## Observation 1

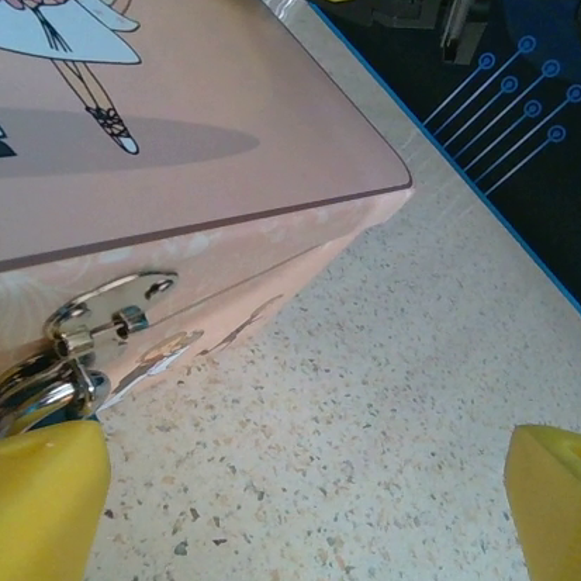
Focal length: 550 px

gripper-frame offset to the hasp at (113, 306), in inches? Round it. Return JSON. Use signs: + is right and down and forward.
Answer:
{"right_in": -1, "down_in": -1, "forward_in": 0}
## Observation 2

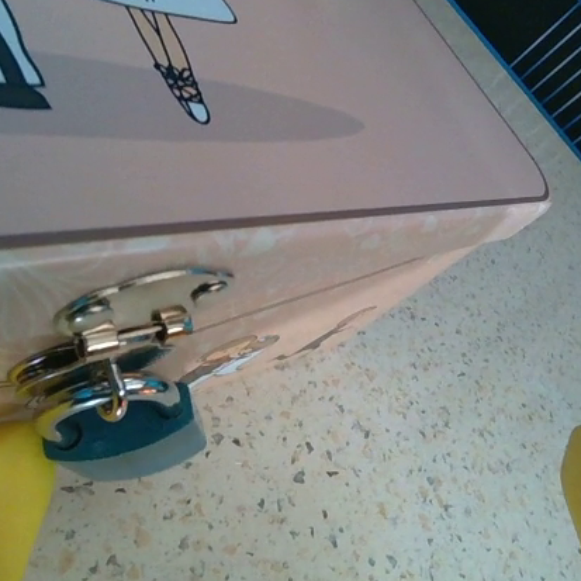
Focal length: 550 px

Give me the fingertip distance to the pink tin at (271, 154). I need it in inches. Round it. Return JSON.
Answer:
{"estimate_in": 2}
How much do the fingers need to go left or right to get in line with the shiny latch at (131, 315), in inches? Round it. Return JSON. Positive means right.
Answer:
{"right_in": -1}
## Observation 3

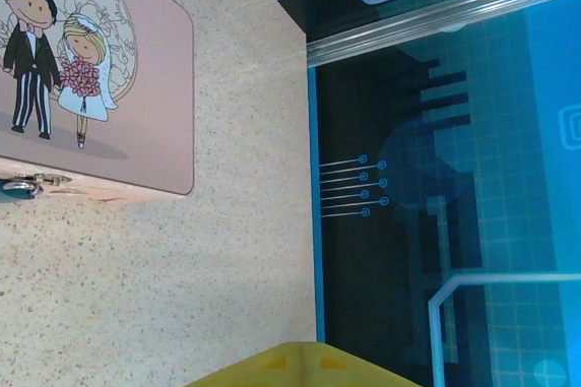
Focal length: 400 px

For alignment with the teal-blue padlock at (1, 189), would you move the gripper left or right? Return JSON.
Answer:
{"estimate": "left"}
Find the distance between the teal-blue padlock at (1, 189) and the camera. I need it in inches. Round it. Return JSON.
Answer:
{"estimate_in": 10}
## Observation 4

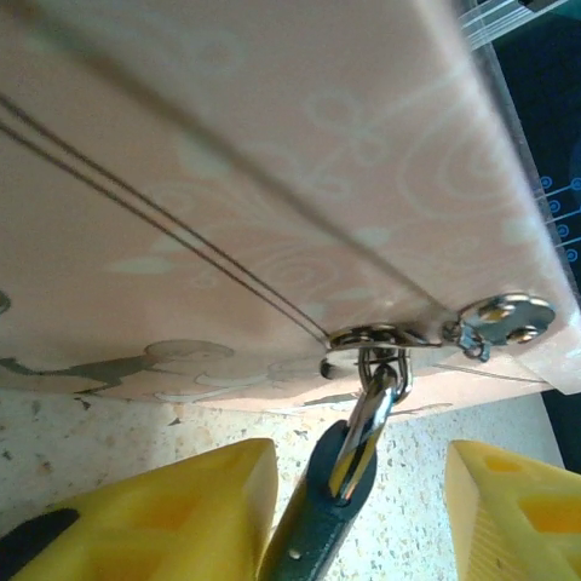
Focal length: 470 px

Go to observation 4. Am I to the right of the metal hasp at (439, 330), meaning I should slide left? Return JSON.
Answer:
{"estimate": false}
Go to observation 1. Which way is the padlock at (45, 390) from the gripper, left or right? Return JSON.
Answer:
{"estimate": "left"}
